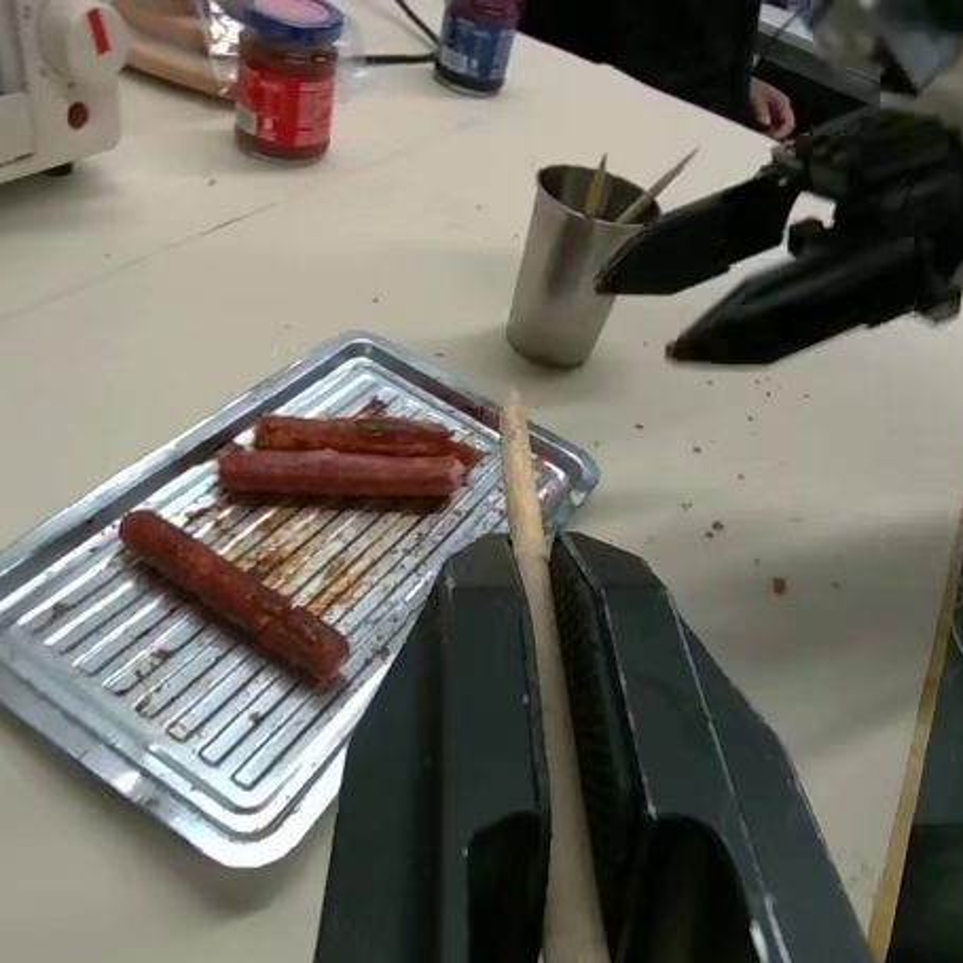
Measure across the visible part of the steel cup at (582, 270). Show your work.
True size ≈ 9.6 cm
Edge pixels: (562, 369), (602, 174)
Apparent size = √((602 − 562)² + (369 − 174)²) = 199 px
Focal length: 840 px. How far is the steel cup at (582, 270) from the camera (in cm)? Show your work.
Distance from the camera = focal length × true size / apparent size = 840 × 9.6 / 199 = 40.5 cm
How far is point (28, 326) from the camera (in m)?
0.365
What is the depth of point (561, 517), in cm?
33.7
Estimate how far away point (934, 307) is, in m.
0.270
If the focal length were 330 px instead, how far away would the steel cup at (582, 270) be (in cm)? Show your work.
Distance from the camera = focal length × true size / apparent size = 330 × 9.6 / 199 = 15.9 cm
